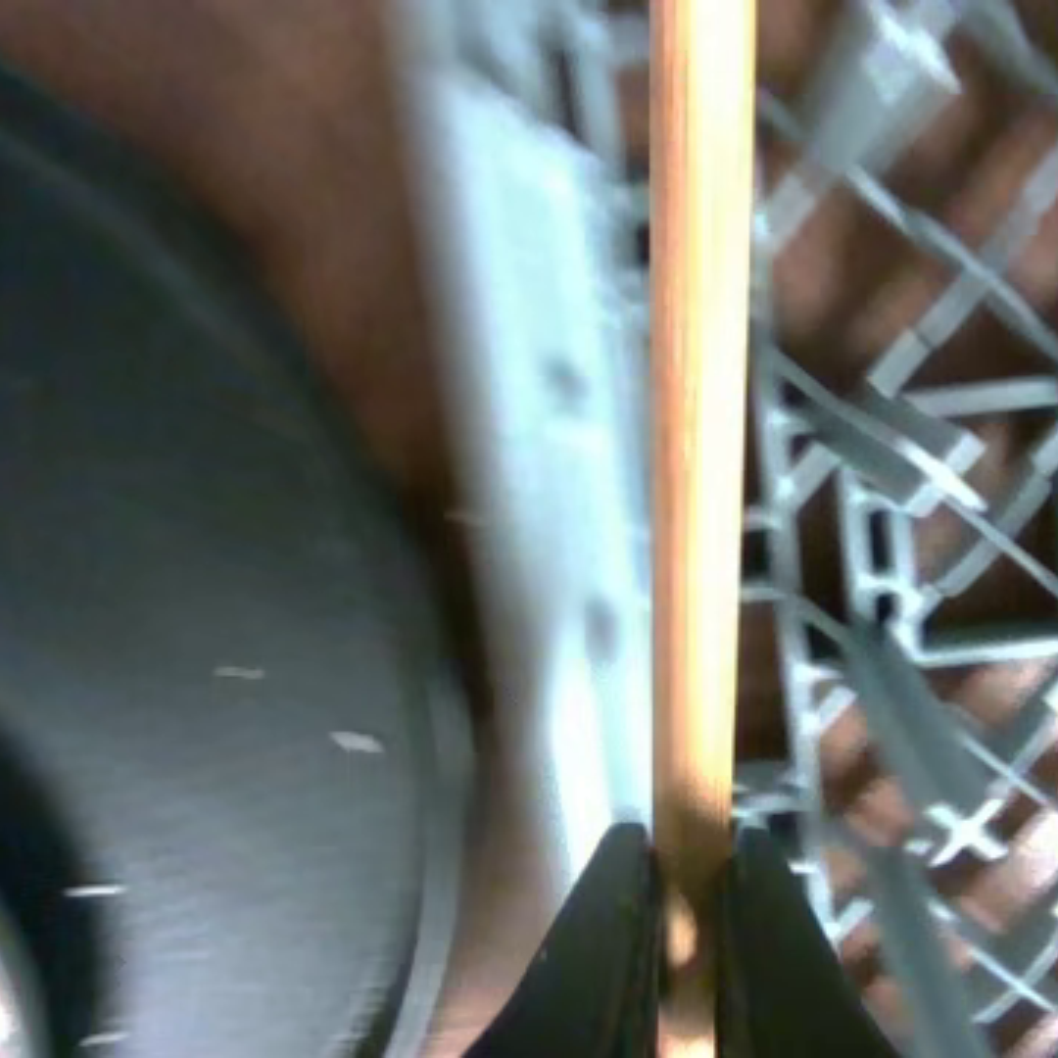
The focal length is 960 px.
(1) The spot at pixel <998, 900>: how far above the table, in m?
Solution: It's 0.000 metres up.
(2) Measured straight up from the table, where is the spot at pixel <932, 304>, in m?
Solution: Its height is 0.017 metres.
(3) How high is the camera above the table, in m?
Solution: It's 0.221 metres up.
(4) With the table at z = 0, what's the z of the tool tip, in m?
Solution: I'd estimate 0.133 metres.
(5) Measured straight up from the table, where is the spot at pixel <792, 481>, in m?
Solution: It's 0.017 metres up.
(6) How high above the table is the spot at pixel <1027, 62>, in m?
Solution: It's 0.017 metres up.
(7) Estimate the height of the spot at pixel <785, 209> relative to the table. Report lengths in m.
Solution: Its height is 0.016 metres.
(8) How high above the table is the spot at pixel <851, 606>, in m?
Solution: It's 0.016 metres up.
